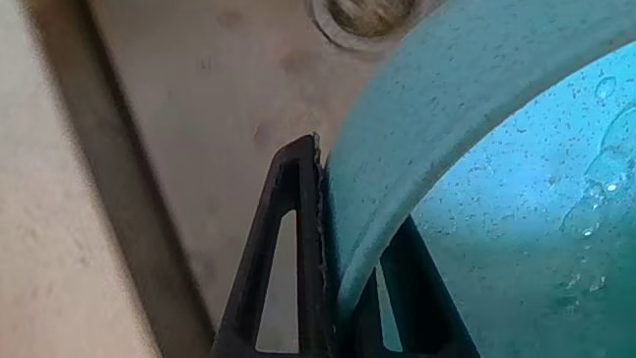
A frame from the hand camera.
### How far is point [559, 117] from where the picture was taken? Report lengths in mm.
It's roughly 148 mm from the lens.

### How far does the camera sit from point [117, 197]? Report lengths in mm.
361 mm, roughly.

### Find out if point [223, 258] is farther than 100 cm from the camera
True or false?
false

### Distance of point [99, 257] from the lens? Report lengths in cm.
Depth: 30.3 cm.

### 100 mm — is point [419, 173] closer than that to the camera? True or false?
true

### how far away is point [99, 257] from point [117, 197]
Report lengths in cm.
Somewhere around 6.5 cm.

